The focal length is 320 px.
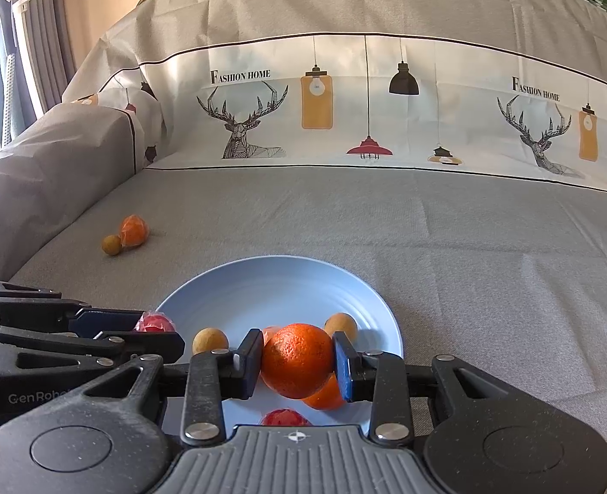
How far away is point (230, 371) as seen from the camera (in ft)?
0.32

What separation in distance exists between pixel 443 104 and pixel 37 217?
0.70 meters

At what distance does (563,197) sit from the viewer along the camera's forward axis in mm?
413

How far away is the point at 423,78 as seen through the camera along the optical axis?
525mm

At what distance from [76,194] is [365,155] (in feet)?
1.58

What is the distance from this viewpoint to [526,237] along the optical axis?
1.116ft

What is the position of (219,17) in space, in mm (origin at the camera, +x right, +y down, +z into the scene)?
(-169, -477, 533)

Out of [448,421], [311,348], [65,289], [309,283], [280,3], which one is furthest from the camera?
[280,3]

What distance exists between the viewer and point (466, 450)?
46 millimetres

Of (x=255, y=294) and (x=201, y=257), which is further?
(x=201, y=257)

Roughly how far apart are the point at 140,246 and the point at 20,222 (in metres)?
0.18

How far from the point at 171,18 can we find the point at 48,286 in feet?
1.97

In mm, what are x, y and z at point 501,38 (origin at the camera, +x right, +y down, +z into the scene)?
(395, -421, 455)

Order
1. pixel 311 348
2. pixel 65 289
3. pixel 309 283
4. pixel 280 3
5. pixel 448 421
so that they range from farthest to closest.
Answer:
1. pixel 280 3
2. pixel 65 289
3. pixel 309 283
4. pixel 311 348
5. pixel 448 421

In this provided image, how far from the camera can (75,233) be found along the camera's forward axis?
38.8 centimetres

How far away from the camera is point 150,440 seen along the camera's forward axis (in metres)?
0.05

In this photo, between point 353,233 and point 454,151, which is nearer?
point 353,233

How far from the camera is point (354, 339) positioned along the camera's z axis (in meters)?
0.23

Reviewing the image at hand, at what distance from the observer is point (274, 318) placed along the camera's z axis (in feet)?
0.89

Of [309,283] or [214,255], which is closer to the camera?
[309,283]

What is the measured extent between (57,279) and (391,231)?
0.42 meters

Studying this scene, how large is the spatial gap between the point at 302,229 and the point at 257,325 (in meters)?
0.15

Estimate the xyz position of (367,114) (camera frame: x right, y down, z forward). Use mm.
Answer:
(121, -252, 571)
